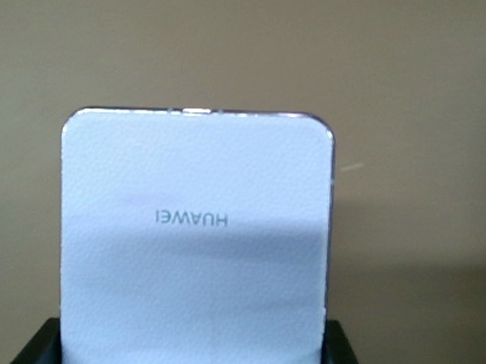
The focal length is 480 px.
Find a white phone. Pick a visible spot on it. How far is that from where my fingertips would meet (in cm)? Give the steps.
Where the fingertips would meet: pixel (197, 337), depth ≈ 16.4 cm
White phone: pixel (196, 207), depth ≈ 13.0 cm
Forward = object depth - fingertip depth = 13.0 - 16.4 = -3.4 cm
Right of the fingertips ≈ 0.2 cm
Down from the fingertips ≈ -4.8 cm
Distance = √(forward² + right² + down²) = √((-3.4)² + 0.2² + (-4.8)²) = 5.9 cm
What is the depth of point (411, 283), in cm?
31.4
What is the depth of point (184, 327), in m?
0.13
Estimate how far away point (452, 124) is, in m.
0.32
